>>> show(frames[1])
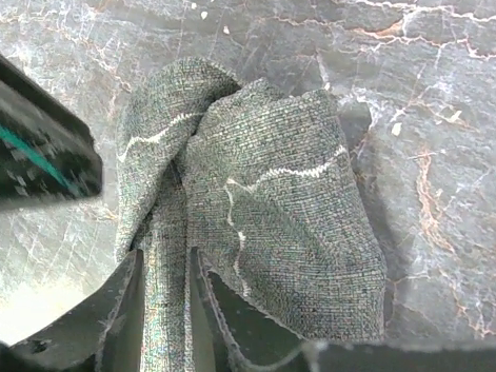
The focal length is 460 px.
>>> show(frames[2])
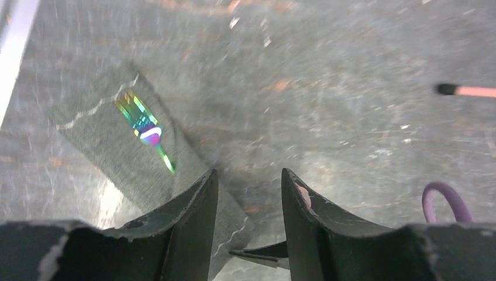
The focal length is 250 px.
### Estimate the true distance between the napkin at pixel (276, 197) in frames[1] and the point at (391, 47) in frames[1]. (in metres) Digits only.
0.061

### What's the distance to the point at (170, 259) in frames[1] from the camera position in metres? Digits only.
0.161

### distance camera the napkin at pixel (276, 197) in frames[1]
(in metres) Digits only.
0.144

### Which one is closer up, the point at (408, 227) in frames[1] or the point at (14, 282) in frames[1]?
point at (408, 227) in frames[1]

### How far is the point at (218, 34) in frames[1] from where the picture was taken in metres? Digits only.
0.185

